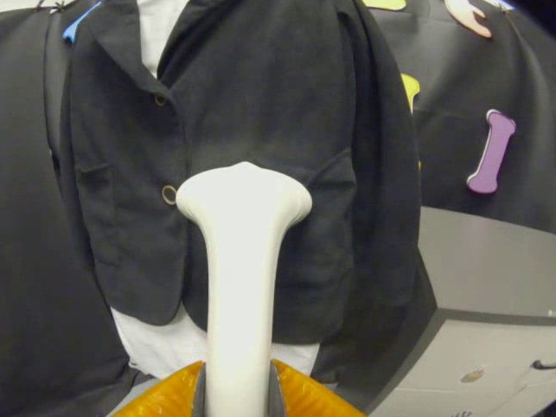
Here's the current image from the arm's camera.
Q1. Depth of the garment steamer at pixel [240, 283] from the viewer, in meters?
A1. around 0.130 m

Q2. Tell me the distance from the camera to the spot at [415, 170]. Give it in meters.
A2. around 0.259 m

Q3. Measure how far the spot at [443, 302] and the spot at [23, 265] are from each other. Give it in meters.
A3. around 1.052 m

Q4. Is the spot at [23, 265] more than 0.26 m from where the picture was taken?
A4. yes

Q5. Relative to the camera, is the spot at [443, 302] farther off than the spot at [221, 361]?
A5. yes

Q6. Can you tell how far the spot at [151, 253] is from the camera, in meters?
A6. around 0.309 m

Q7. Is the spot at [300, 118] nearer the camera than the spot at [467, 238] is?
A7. yes

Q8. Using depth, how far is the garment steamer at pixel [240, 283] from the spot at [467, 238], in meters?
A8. around 0.404 m

